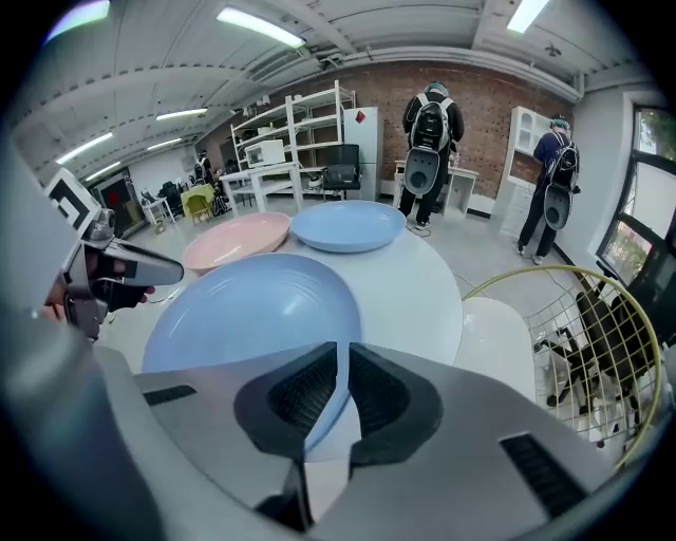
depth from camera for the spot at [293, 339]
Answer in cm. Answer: Around 16.9 centimetres.
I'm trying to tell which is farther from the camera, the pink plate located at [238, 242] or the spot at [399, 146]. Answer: The spot at [399, 146] is the more distant one.
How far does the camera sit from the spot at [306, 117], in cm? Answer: Depth: 247.5 centimetres.
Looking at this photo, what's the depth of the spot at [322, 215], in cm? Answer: I'd say 40.1 centimetres.
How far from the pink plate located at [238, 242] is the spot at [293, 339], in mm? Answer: It comes to 296 millimetres.
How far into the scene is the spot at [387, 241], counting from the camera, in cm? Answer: It's about 26.4 centimetres away.
